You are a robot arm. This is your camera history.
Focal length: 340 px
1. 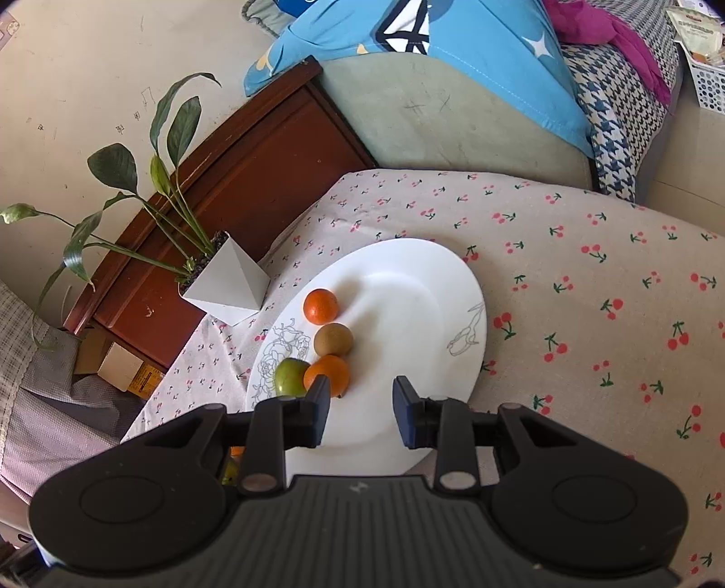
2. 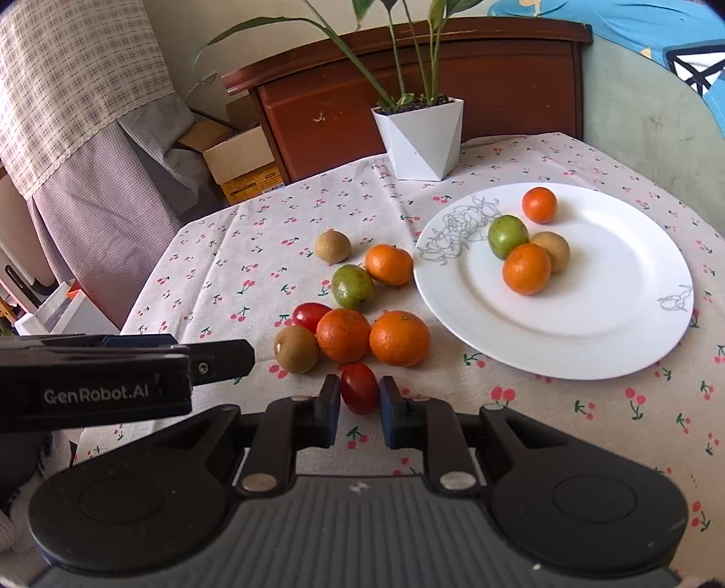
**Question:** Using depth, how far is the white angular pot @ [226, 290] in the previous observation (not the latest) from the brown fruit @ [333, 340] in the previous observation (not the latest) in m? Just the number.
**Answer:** 0.183

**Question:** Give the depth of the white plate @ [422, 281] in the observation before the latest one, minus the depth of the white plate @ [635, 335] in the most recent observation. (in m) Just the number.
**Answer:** 0.101

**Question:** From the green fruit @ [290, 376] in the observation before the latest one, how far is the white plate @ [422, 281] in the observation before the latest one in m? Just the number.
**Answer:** 0.114

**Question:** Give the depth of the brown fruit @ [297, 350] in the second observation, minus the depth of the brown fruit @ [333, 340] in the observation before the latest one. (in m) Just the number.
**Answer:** -0.051

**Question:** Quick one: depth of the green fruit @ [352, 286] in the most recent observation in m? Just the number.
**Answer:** 0.214

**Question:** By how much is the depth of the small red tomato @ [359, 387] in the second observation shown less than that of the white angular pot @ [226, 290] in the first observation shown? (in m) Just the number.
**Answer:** 0.219

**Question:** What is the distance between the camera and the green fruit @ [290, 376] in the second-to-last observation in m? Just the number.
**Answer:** 0.216

